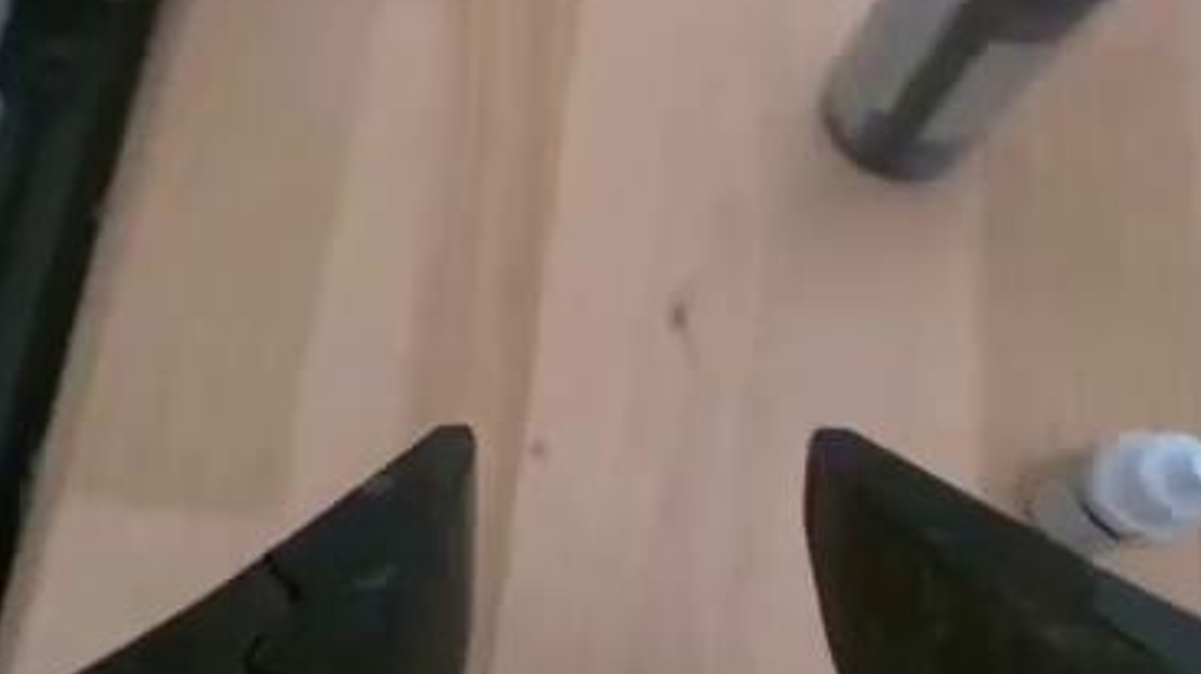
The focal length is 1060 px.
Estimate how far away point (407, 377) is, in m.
0.219
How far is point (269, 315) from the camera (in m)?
0.222
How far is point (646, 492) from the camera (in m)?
0.213
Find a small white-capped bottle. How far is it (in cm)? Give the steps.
Pixel: (1143, 489)
Edge pixels: (1122, 437), (1143, 540)
Span in the image = sqrt((1143 - 1122)^2 + (540 - 437)^2) = 105 px
Actual span ≈ 1.8 cm
Distance = focal length * actual span / span in the image = 1060 * 1.8 / 105 = 18.2 cm
